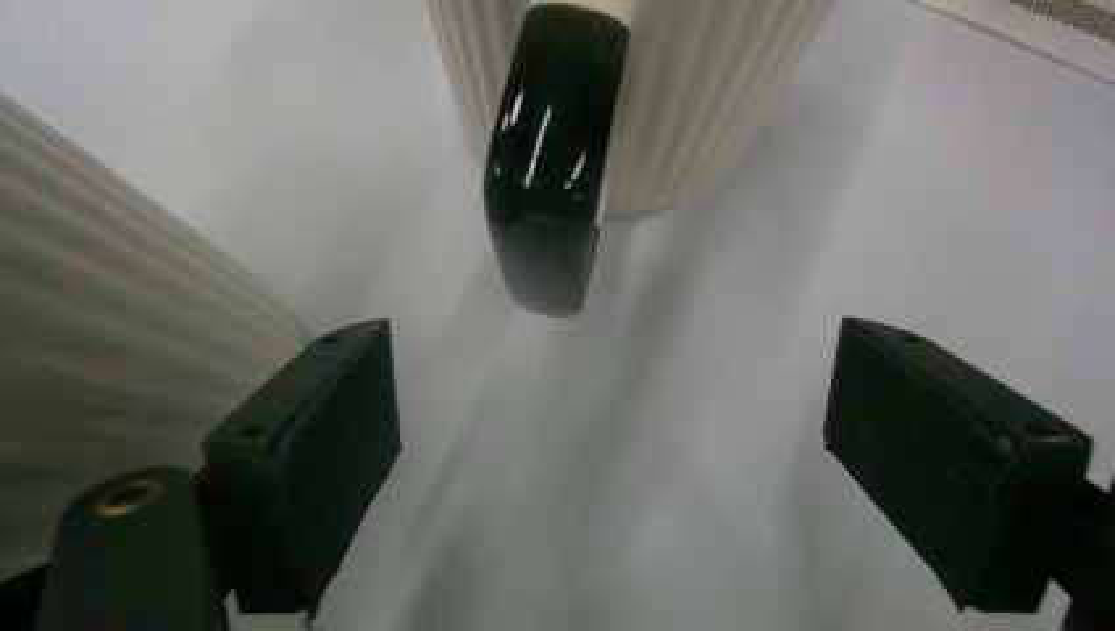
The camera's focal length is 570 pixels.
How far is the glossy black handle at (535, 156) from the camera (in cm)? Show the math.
Real size ~ 1.5 cm
Endpoints: (489, 149), (603, 167)
Size in the image = sqrt((603 - 489)**2 + (167 - 149)**2) = 115 px
Distance from the camera = focal length * real size / size in the image = 570 * 1.5 / 115 = 7.4 cm
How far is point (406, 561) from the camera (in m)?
0.129
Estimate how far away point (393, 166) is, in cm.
15.8
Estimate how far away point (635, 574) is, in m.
0.129
